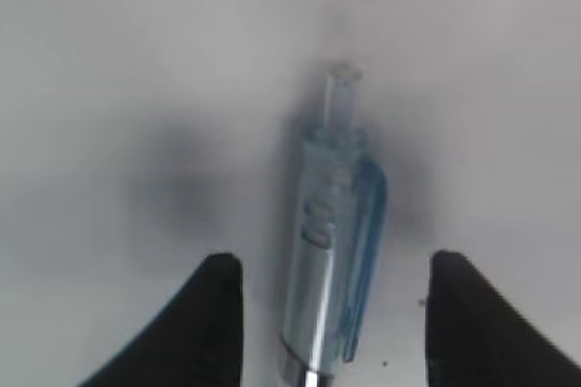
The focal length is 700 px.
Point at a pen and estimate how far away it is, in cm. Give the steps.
Location: (341, 200)
Opposite edges: (290, 273), (371, 282)
Size in pixels = √((371 − 290)² + (282 − 273)²) = 81 px
True size ≈ 1.5 cm
Distance from the camera = focal length × true size ÷ size in pixels = 700 × 1.5 ÷ 81 = 13.0 cm
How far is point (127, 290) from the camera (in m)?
0.14
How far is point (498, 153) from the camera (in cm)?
12.4
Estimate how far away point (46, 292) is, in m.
0.14
